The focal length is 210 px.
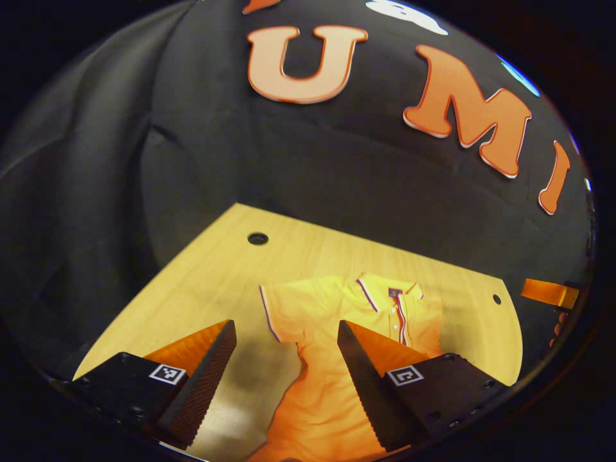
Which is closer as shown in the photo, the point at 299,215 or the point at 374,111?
the point at 374,111

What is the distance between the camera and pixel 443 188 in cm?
44.8

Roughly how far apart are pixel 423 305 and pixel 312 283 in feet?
0.889

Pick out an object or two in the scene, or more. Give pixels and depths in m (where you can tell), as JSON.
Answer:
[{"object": "orange polo shirt", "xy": [319, 392]}, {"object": "wooden table", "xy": [198, 283], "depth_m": 0.356}]

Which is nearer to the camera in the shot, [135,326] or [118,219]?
[135,326]

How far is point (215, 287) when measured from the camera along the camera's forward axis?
0.360m

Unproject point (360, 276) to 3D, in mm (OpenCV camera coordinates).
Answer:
(124, 120, 459)

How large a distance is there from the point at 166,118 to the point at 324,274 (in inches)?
26.53

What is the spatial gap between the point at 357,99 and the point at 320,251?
1.436 feet

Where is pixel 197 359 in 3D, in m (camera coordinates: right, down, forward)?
(-0.058, 0.080, 0.079)

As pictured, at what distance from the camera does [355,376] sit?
3.79 inches

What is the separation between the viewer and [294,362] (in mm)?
262

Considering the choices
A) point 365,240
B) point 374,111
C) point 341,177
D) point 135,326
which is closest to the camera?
point 135,326

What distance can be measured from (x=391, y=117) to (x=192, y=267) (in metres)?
0.586

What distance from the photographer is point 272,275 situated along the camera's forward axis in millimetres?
423

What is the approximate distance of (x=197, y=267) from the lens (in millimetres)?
391

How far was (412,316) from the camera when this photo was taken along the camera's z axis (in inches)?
14.19

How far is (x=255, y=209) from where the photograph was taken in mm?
650
